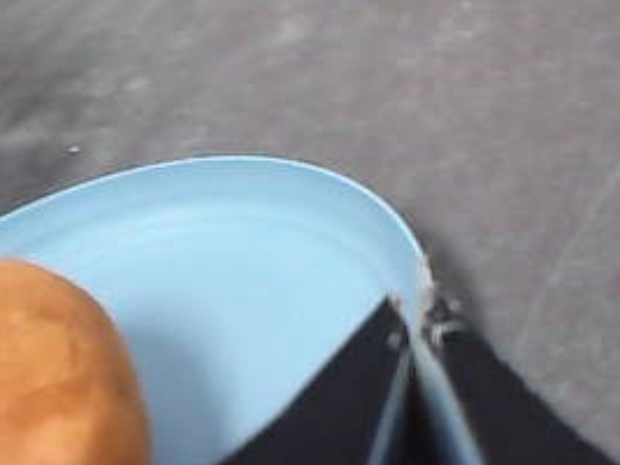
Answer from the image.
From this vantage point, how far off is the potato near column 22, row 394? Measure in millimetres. about 257 mm
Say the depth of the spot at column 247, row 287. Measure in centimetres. about 34.2 cm
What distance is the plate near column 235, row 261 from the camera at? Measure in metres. about 0.352 m
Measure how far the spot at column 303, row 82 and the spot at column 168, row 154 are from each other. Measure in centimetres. about 6.5 cm
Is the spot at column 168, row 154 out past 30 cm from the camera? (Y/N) Y
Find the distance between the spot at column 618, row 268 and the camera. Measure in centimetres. about 30.8 cm
